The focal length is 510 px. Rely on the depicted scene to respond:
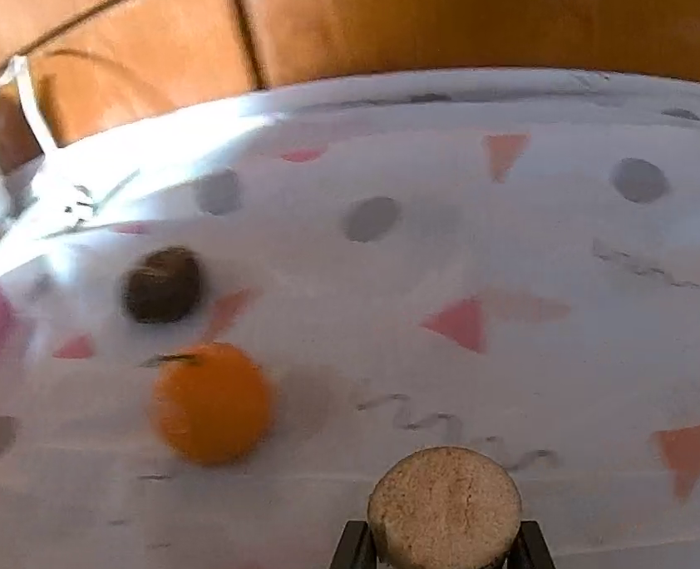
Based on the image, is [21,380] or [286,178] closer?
[21,380]

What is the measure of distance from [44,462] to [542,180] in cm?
26.4

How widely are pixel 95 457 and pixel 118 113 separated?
0.395 metres

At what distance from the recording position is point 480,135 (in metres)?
0.260

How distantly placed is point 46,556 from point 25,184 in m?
0.463

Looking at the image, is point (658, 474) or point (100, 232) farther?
point (100, 232)

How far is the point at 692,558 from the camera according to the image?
98 mm

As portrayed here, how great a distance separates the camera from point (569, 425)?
144 mm

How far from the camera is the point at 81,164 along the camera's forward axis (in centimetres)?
44.4

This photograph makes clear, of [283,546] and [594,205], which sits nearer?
[283,546]

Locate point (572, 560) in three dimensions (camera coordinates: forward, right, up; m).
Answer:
(0.109, 0.057, -0.070)

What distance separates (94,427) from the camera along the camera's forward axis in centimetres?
18.5

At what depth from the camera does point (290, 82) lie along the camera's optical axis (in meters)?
0.419

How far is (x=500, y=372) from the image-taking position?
0.167m

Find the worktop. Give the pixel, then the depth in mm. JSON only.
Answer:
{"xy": [618, 351], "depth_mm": 163}

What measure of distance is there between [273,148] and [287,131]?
27 mm

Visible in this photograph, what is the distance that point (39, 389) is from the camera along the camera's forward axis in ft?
0.698

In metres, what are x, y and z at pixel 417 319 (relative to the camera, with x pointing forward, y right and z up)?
(0.197, 0.026, -0.013)
